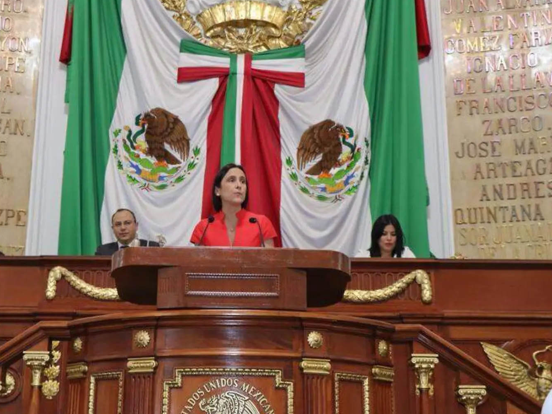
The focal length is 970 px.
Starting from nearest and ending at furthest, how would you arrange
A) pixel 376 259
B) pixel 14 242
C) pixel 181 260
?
pixel 181 260 → pixel 376 259 → pixel 14 242

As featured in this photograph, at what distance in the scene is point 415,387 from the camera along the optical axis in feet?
16.2

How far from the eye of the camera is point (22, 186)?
8821 millimetres

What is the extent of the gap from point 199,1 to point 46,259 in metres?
3.82

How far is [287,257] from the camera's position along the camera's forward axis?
4.19 meters

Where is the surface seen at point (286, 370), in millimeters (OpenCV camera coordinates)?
(45, 686, 4060)

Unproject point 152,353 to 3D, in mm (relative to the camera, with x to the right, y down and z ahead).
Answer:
(-518, 616, 4051)

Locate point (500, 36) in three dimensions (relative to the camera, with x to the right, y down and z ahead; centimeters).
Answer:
(211, -161, 922)

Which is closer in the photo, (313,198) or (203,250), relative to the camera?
(203,250)

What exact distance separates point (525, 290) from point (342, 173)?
2.82 metres

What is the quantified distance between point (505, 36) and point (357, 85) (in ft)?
4.82

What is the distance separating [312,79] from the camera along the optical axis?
30.0ft

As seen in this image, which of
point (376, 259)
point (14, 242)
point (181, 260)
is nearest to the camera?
point (181, 260)

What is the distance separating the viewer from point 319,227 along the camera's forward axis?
881cm

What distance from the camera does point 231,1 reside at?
923 centimetres

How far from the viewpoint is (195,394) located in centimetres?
396

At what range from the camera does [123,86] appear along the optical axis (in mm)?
9018

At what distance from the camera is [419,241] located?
28.1 feet

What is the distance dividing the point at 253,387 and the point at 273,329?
0.27 m

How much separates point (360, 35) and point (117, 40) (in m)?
2.29

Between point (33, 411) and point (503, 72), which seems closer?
point (33, 411)

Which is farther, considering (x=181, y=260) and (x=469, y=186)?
(x=469, y=186)

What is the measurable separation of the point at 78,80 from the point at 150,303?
178 inches
